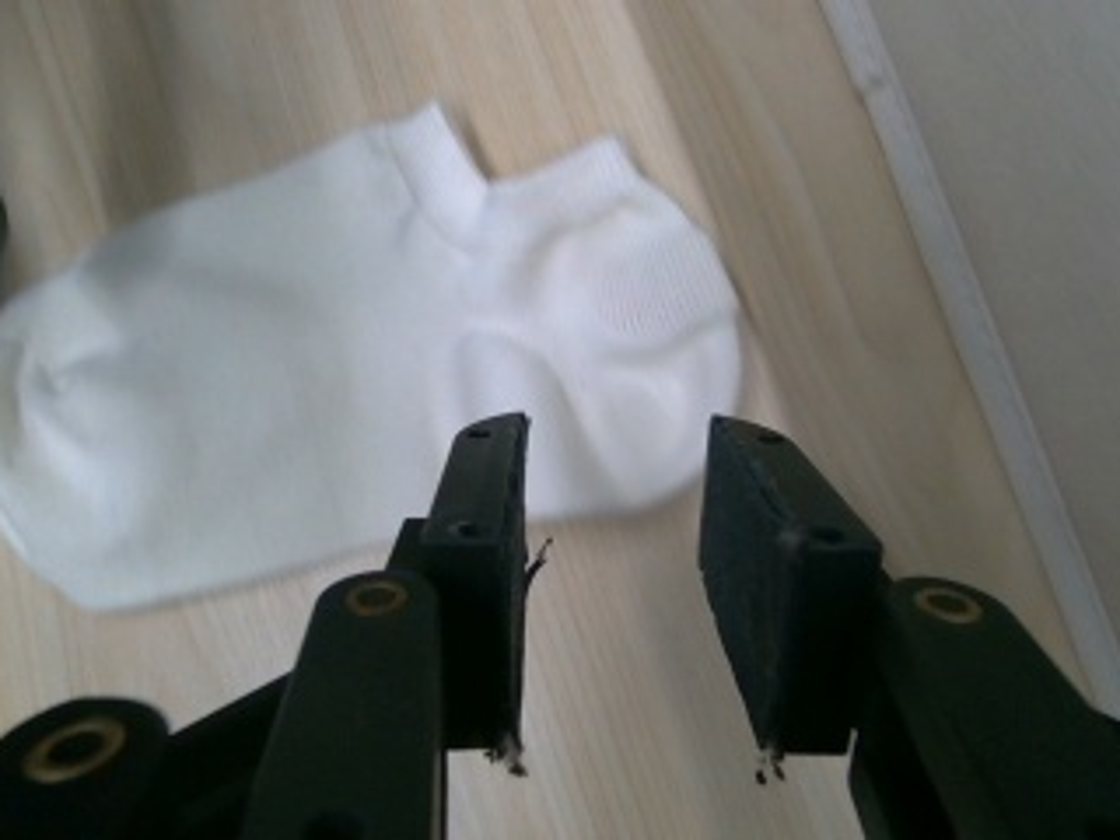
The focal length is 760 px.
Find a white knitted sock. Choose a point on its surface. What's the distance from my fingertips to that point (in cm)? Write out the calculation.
Where the fingertips would meet: pixel (601, 464), depth: about 11.2 cm
White knitted sock: pixel (229, 383), depth: about 16.1 cm
Ahead = object depth - fingertip depth = 16.1 - 11.2 = 4.9 cm
Right of the fingertips: about -7.5 cm
Down from the fingertips: about -1.4 cm
Distance = sqrt(ahead^2 + right^2 + down^2) = sqrt(4.9^2 + (-7.5)^2 + (-1.4)^2) = 9.1 cm
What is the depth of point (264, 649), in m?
0.156
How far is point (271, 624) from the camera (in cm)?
15.6
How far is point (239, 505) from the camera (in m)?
0.159
